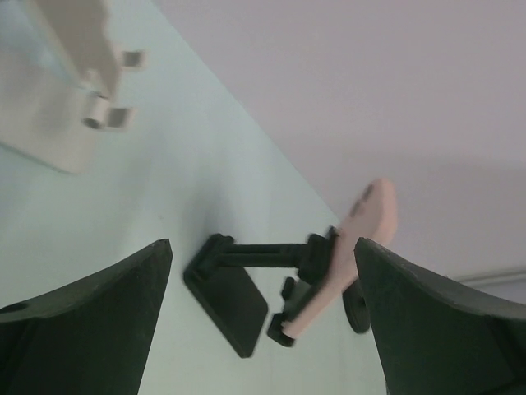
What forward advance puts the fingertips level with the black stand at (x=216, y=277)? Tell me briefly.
It's 5.8 cm.
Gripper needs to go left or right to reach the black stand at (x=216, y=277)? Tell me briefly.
Pretty sure it's left.
